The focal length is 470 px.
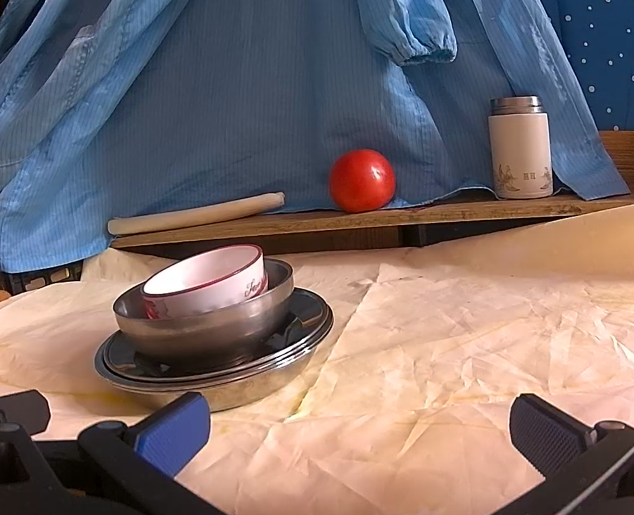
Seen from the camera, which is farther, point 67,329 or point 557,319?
point 67,329

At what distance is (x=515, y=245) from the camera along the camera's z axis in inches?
17.05

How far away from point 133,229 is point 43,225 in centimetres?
12.2

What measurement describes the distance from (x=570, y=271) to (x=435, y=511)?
0.326 metres

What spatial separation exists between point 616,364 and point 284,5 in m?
0.528

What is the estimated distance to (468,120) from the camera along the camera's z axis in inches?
19.82

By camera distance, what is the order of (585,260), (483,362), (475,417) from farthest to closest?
(585,260)
(483,362)
(475,417)

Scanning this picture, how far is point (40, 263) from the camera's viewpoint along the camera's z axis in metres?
0.504

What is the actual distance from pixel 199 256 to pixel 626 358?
30.3 cm

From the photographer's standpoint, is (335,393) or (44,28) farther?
(44,28)

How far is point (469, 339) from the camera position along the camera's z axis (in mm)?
294

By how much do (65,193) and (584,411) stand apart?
58.6 centimetres

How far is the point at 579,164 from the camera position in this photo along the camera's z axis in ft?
1.464

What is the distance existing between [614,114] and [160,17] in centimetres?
55.4

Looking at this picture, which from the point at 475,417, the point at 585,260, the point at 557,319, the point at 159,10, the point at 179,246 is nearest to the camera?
the point at 475,417

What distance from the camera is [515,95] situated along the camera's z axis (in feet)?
1.550

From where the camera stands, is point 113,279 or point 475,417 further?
point 113,279

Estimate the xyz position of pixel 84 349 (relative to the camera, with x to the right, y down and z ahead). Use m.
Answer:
(-0.206, 0.078, 0.371)

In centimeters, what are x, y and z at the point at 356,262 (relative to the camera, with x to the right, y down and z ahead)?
(4.3, 0.5, 50.8)

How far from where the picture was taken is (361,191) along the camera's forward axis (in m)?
0.479

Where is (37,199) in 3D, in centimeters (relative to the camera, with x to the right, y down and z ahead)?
(-33.1, -7.1, 47.7)

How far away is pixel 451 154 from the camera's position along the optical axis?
1.681 feet

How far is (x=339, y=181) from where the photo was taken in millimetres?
493
